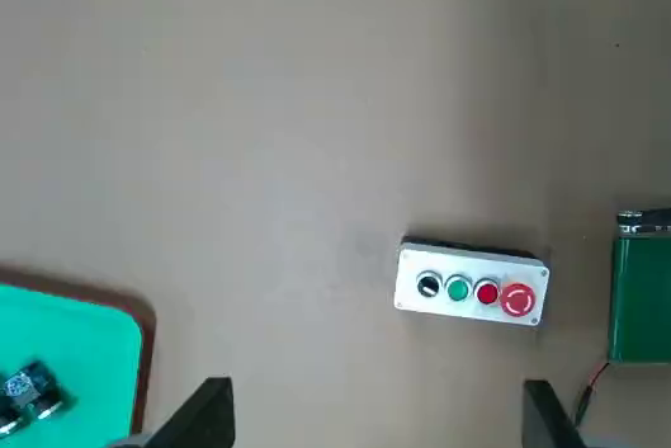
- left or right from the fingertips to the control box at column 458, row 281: right
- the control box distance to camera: 55 centimeters
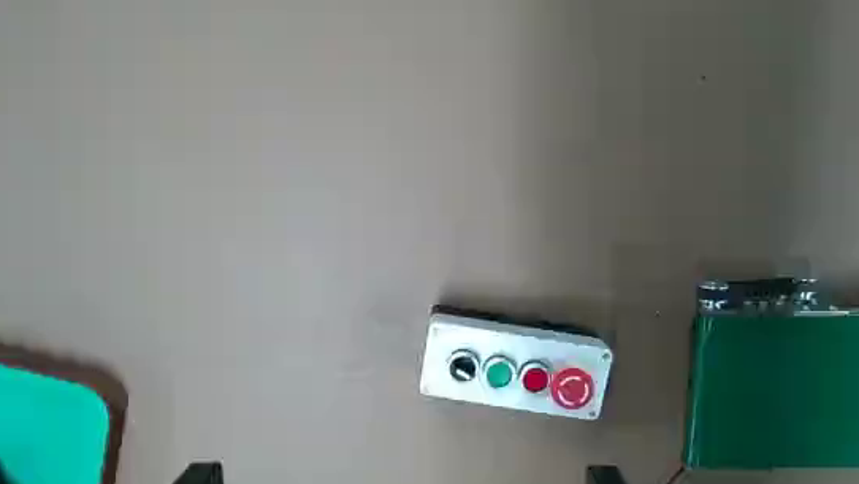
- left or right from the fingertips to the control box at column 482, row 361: right
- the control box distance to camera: 56 centimeters
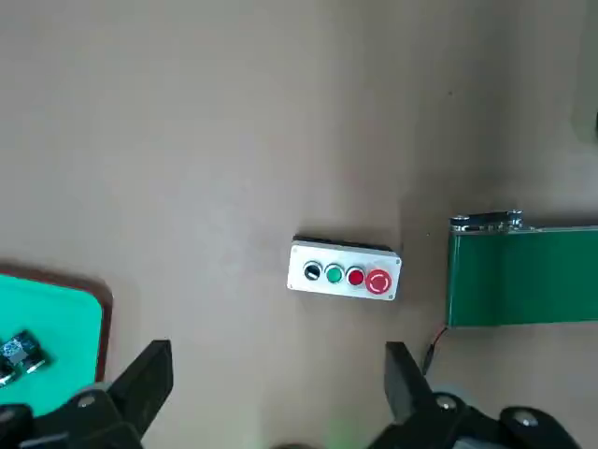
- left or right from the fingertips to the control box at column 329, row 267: right
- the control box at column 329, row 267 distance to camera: 55 centimeters
